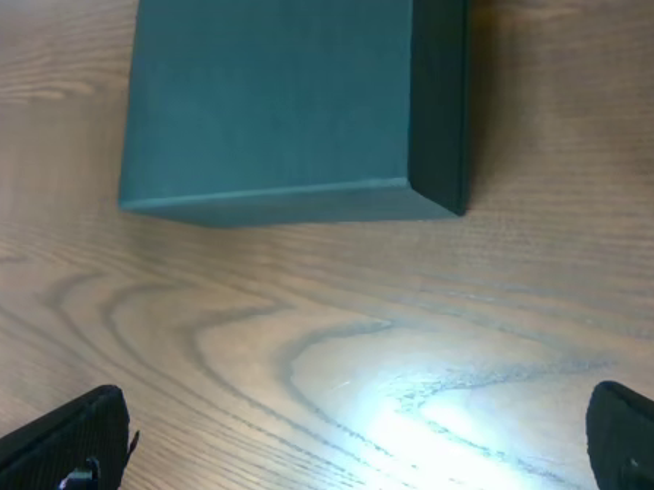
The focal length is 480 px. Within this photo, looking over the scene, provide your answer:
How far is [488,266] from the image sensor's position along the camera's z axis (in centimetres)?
25.5

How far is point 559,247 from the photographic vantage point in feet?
0.772

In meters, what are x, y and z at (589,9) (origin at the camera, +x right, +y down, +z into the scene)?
(0.138, -0.124, 0.241)

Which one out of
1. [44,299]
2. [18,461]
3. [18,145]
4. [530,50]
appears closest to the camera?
[18,461]

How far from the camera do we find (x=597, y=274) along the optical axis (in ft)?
0.737

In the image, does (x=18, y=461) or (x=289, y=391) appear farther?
(x=289, y=391)

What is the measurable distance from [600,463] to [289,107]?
0.652ft

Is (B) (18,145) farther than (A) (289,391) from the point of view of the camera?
Yes

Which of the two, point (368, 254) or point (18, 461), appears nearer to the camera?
point (18, 461)

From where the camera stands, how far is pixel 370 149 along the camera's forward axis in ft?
0.682

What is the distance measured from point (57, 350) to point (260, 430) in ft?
0.884

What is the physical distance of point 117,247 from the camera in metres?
0.442

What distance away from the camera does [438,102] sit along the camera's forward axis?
0.759ft

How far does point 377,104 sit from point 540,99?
0.339ft

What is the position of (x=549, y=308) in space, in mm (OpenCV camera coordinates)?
(114, 32, 235)

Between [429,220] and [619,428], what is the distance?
0.669 feet

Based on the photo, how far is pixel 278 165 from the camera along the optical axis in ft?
0.774

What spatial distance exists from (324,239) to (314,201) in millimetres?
75

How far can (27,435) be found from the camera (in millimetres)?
75

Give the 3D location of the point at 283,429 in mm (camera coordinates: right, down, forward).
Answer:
(-28, 124, 317)

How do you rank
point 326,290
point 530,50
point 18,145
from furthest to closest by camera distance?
point 18,145
point 326,290
point 530,50

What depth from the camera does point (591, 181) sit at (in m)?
0.231

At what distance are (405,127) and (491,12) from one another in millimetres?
128
